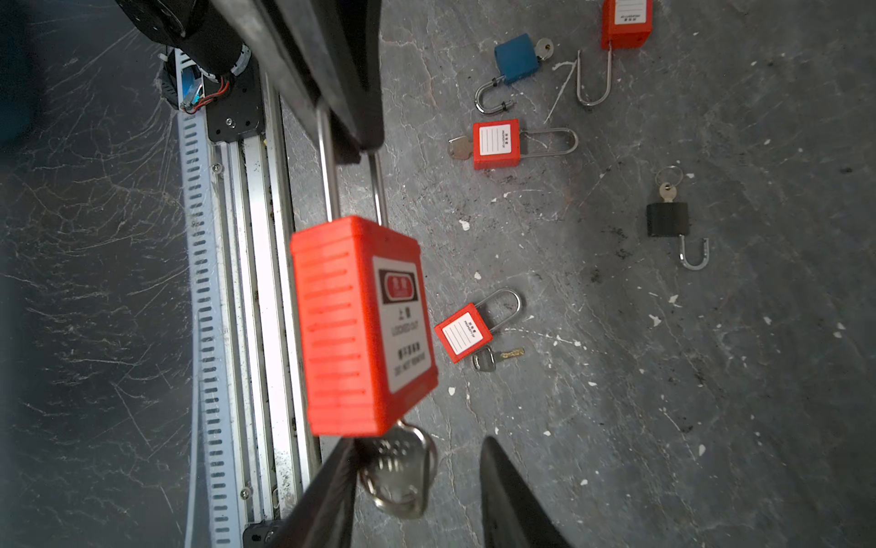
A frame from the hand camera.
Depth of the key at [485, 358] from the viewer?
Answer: 30.8 cm
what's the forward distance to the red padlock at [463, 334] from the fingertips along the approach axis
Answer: 17.8 cm
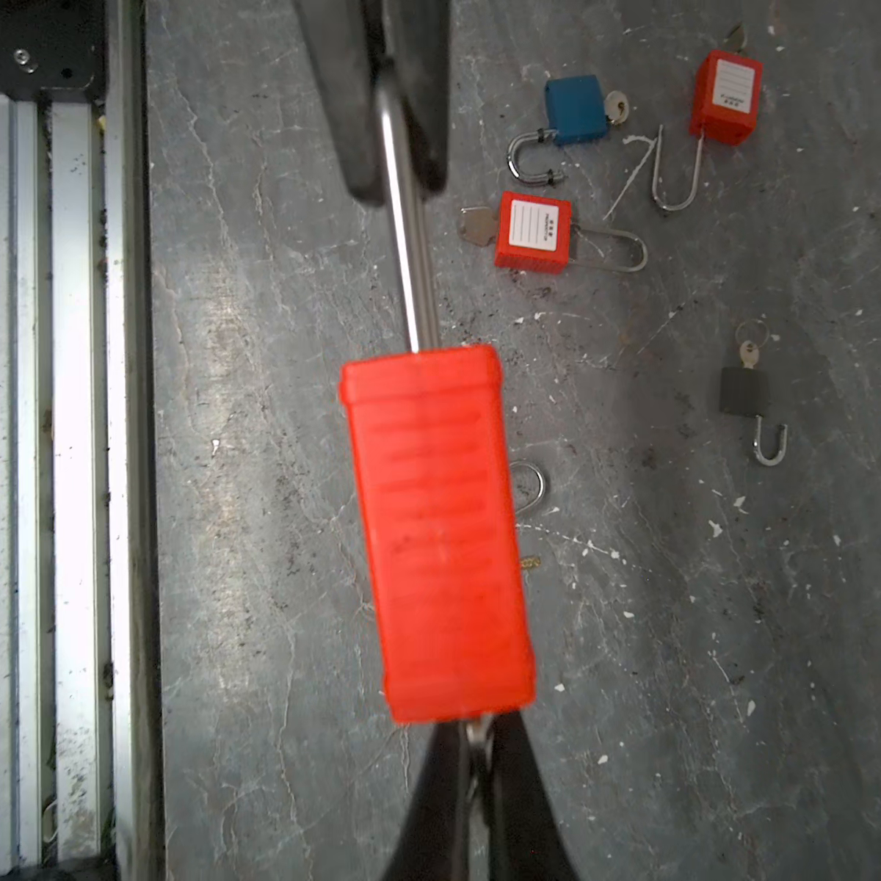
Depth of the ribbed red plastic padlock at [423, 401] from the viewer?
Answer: 6.1 cm
